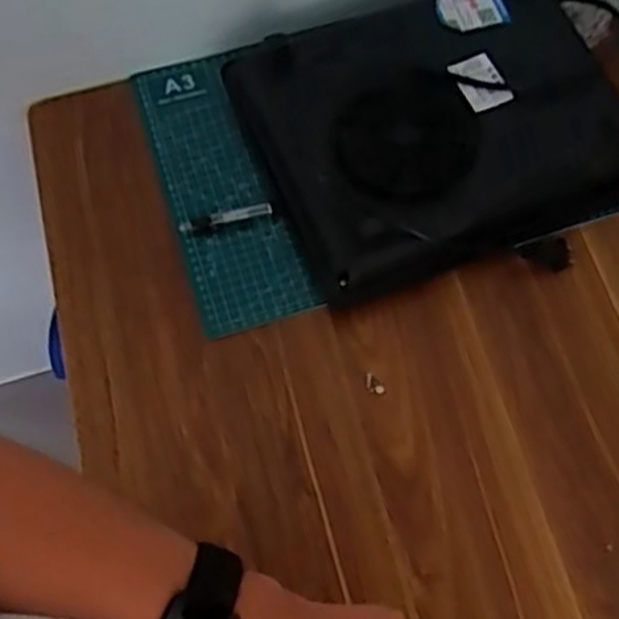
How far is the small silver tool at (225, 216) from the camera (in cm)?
72.6
